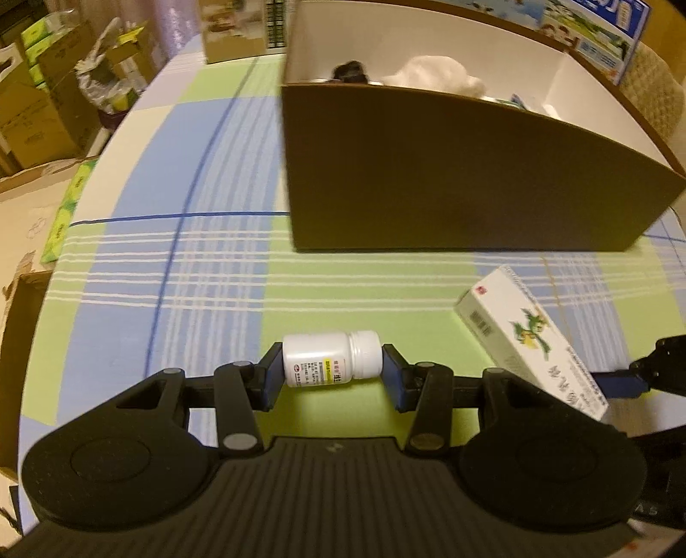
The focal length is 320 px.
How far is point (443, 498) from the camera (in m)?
0.044
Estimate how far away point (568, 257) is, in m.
0.226
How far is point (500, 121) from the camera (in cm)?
12.2
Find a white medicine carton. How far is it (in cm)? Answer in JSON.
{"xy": [498, 308], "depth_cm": 17.2}
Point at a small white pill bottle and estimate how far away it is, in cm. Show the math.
Position in the image: (337, 357)
Edges: (330, 332), (334, 383)
Apparent size = sqrt((334 - 330)^2 + (383 - 332)^2) = 51 px
Physical size: about 2.4 cm
Distance = focal length * physical size / apparent size = 320 * 2.4 / 51 = 15.1 cm
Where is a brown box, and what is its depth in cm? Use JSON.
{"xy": [386, 167], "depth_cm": 15.1}
